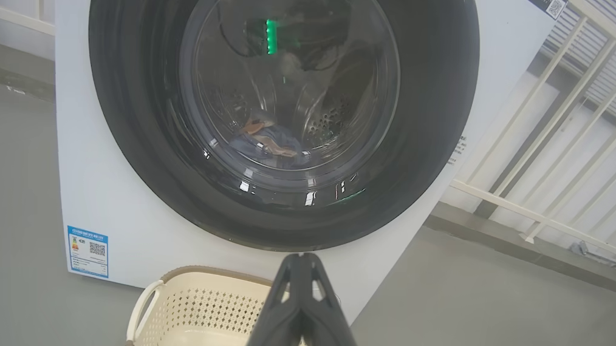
| the blue label sticker aperture needed | 69 mm. |
| the blue label sticker camera depth | 495 mm. |
